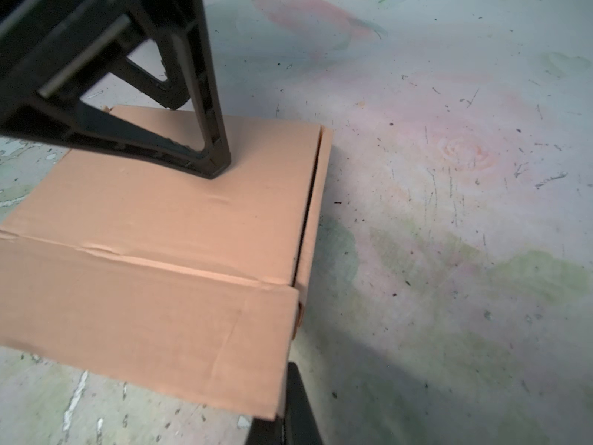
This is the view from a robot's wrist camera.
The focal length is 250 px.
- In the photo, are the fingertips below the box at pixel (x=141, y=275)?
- Yes.
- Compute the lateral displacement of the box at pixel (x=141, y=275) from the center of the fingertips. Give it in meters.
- It's 0.053 m to the left.
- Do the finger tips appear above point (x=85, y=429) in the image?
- Yes.
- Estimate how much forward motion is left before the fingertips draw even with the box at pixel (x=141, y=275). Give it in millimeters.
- Around 16 mm to go.
